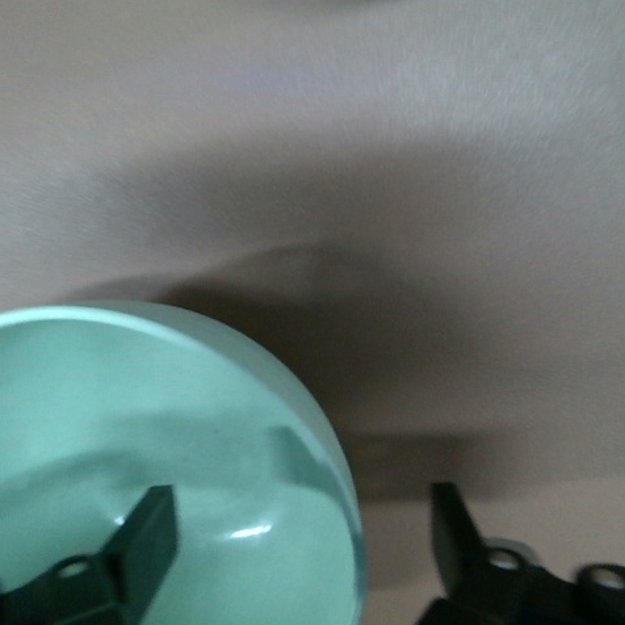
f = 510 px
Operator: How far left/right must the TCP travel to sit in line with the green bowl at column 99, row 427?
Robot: 7.6cm to the left
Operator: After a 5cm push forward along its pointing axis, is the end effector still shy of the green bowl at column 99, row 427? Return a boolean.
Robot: false
